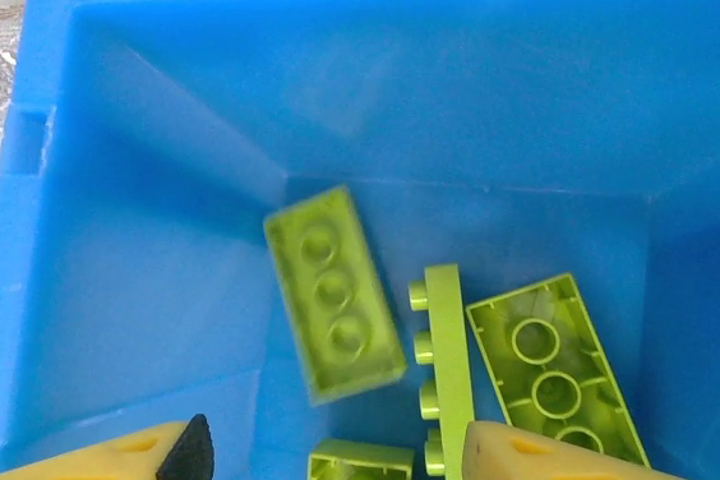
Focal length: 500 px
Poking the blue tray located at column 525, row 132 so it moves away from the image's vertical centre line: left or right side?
Left
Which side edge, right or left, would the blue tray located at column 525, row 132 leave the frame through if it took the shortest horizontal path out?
Right
